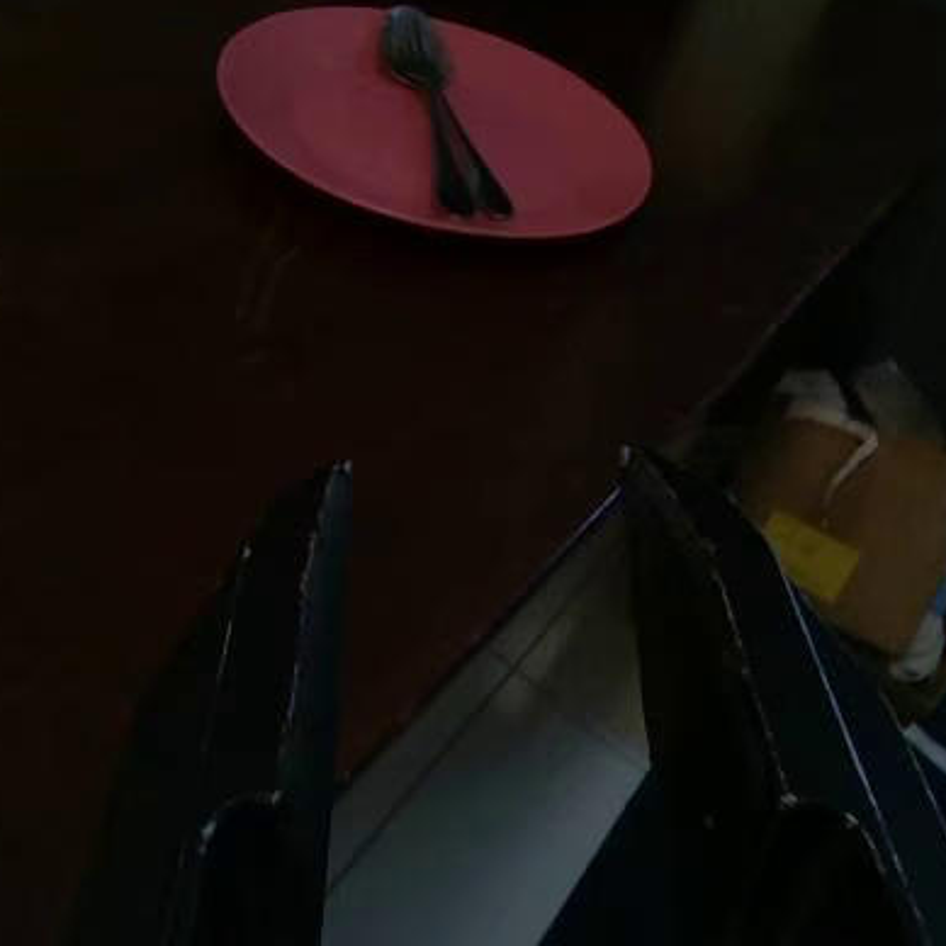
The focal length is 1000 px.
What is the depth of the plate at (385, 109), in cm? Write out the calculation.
Real span: about 21.0 cm
Opposite edges: (220, 62), (648, 185)
Span in pixels = sqrt((648 - 220)^2 + (185 - 62)^2) = 445 px
Distance = focal length * real span / span in pixels = 1000 * 21.0 / 445 = 47.2 cm
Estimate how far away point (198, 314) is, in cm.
35.8
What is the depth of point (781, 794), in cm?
6.6
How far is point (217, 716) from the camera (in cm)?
7.2
